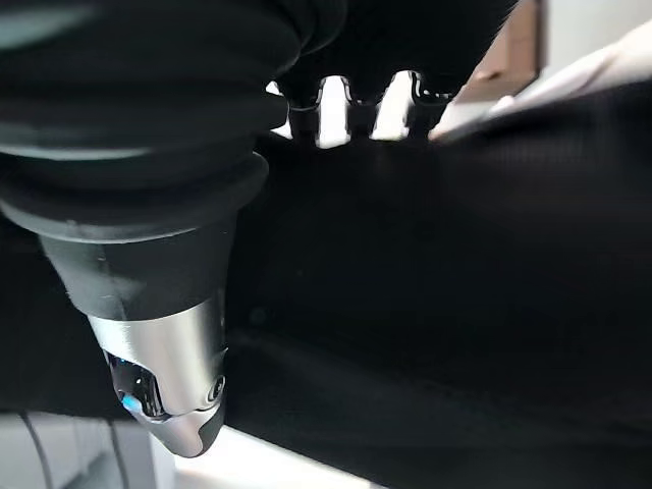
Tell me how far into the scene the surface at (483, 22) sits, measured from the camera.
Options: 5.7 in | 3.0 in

3.0 in

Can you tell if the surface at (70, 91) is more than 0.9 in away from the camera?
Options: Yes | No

Yes

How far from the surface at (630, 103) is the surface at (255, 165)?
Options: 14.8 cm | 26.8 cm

14.8 cm

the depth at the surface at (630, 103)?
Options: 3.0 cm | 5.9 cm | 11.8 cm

11.8 cm

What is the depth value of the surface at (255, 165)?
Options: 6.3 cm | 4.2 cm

6.3 cm

